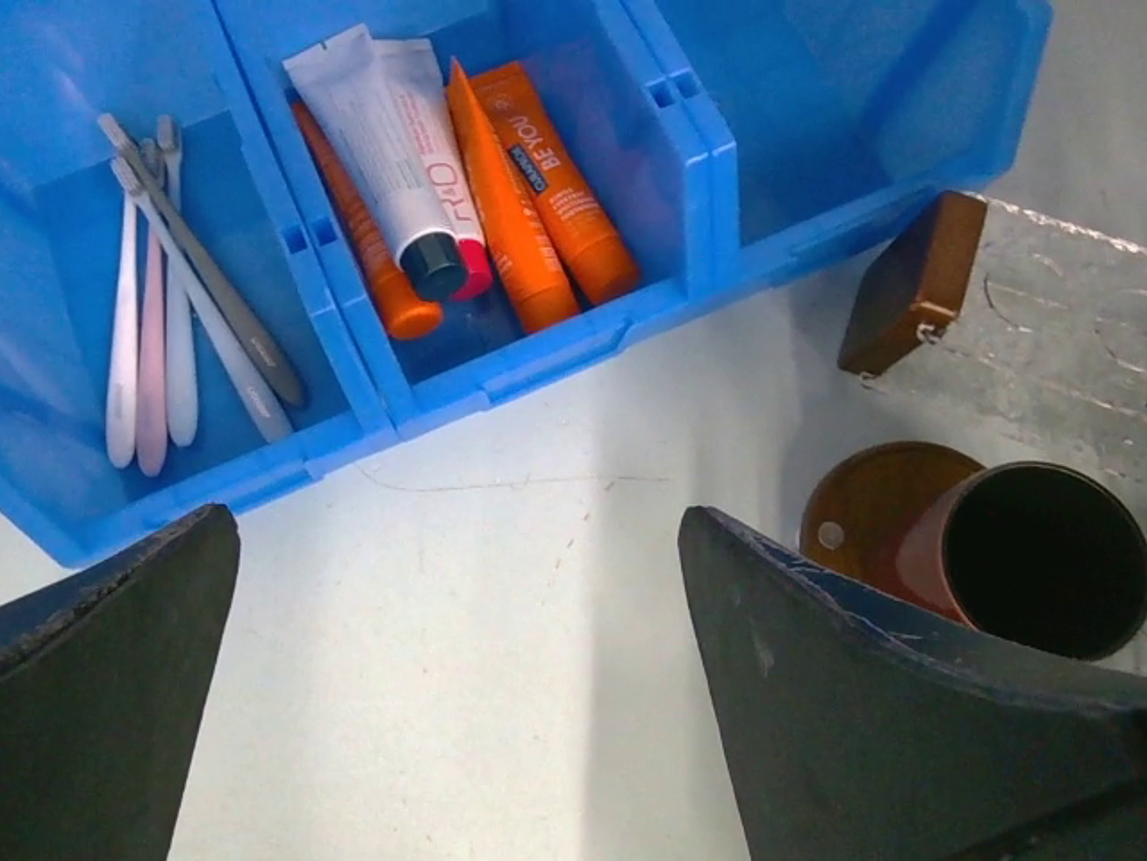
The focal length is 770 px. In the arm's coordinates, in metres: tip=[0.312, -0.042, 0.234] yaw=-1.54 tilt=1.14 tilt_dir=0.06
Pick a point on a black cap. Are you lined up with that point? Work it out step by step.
Black cap: at (434, 269)
Where the gripper would land if it went straight down: (486, 600)
Error right in the picture ≈ -0.021 m
Error up in the picture ≈ 0.140 m
Picture right, in the arm's axes = (cos(yaw), sin(yaw)) = (cos(-1.54), sin(-1.54)) = (0.031, -1.000)
Picture up, in the arm's axes = (-sin(yaw), cos(yaw)) = (1.000, 0.031)
Move = error right * picture right + error up * picture up = -0.021 * (0.031, -1.000) + 0.140 * (1.000, 0.031) = (0.139, 0.025) m
Goal = tip + move = (0.312, -0.042) + (0.139, 0.025) = (0.451, -0.017) m
Distance to move = sqrt(0.139^2 + 0.025^2) = 0.141 m
Lined up (within 0.02 m)? 0.141 >= 0.02, so no
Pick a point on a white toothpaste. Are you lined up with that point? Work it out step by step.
White toothpaste: at (339, 76)
Where the gripper would land if it went straight down: (486, 600)
Error right in the picture ≈ -0.074 m
Error up in the picture ≈ 0.267 m
Picture right, in the arm's axes = (cos(yaw), sin(yaw)) = (cos(-1.54), sin(-1.54)) = (0.031, -1.000)
Picture up, in the arm's axes = (-sin(yaw), cos(yaw)) = (1.000, 0.031)
Move = error right * picture right + error up * picture up = -0.074 * (0.031, -1.000) + 0.267 * (1.000, 0.031) = (0.265, 0.082) m
Goal = tip + move = (0.312, -0.042) + (0.265, 0.082) = (0.577, 0.040) m
Distance to move = sqrt(0.265^2 + 0.082^2) = 0.277 m
Lined up (within 0.02 m)? 0.277 >= 0.02, so no
